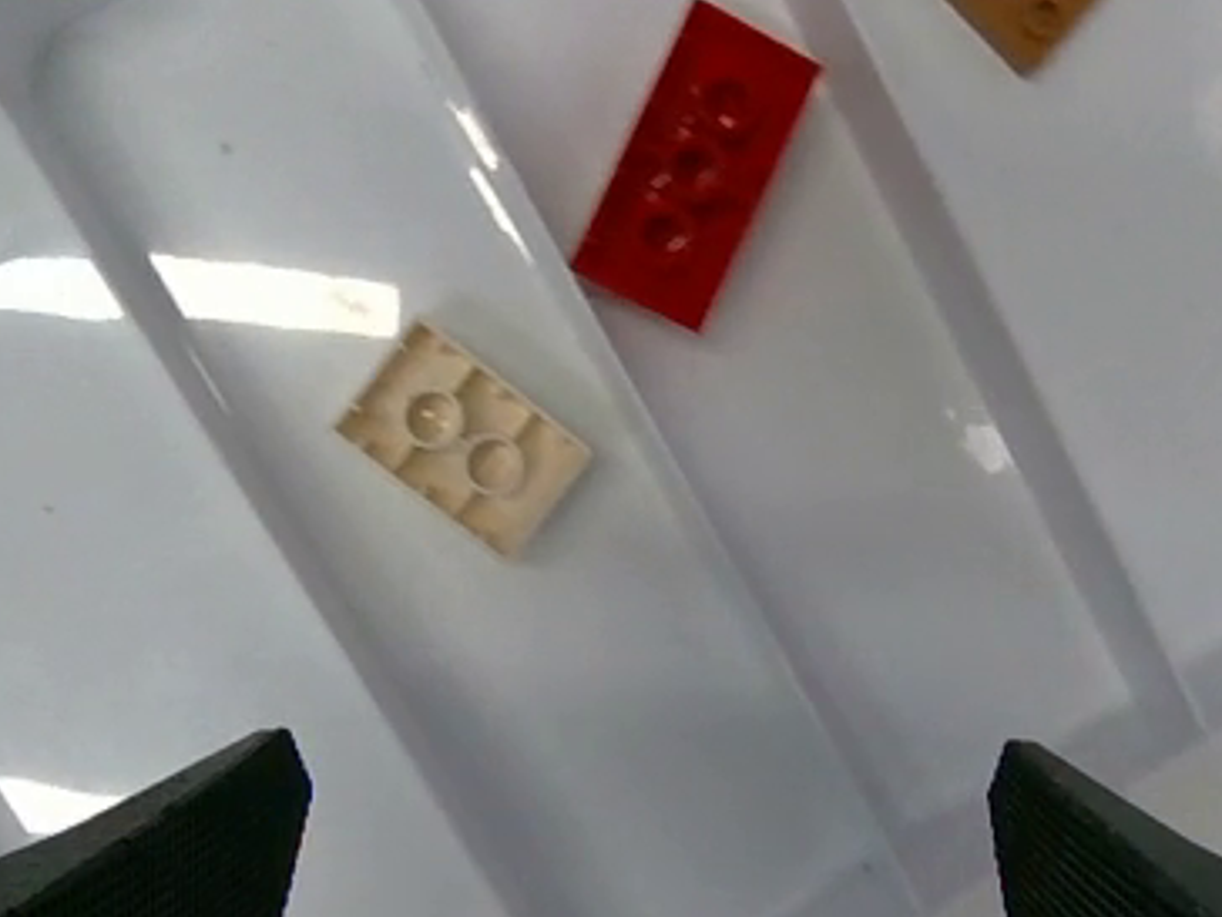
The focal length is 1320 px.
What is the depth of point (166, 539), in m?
0.294
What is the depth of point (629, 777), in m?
0.319
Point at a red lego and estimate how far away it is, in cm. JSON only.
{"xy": [710, 139], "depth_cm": 28.3}
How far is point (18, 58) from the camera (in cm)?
26.6
